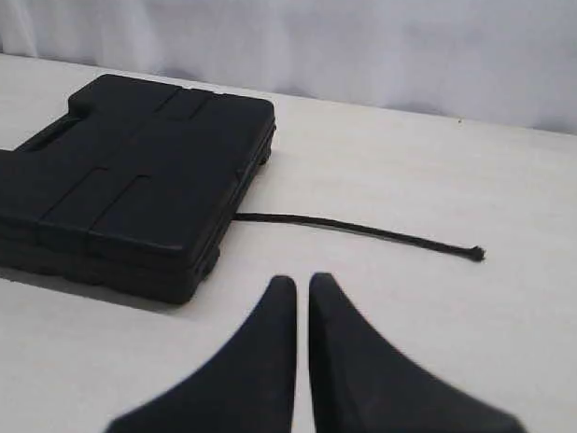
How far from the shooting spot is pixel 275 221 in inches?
17.05

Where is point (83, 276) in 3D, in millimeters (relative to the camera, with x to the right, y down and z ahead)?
(-151, 44, 343)

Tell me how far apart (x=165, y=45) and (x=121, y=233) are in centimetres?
47.5

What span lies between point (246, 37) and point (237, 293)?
0.446 meters

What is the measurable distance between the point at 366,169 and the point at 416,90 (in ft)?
0.687

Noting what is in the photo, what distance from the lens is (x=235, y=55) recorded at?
687 mm

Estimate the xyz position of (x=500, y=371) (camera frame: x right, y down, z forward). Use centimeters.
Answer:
(14.7, 10.7, 32.6)

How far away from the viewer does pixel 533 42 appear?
591 mm

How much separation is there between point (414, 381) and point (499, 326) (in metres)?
0.330

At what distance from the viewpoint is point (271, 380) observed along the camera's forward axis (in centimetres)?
6.9

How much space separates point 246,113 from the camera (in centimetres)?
48.0

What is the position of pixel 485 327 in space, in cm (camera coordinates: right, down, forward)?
(15.0, 8.4, 35.6)

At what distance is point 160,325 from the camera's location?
32.9cm

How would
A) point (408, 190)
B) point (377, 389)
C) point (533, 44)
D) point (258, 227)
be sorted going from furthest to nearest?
point (533, 44) > point (408, 190) > point (258, 227) > point (377, 389)

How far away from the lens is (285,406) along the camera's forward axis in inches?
2.51

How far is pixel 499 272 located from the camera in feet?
1.340

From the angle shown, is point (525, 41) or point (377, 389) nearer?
point (377, 389)

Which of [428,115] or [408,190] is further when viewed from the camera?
[428,115]

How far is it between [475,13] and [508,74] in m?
0.095

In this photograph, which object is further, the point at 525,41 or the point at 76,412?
the point at 525,41

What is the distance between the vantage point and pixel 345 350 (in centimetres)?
7.9

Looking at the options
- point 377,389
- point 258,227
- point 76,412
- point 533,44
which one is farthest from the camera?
point 533,44

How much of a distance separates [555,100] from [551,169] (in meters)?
0.124
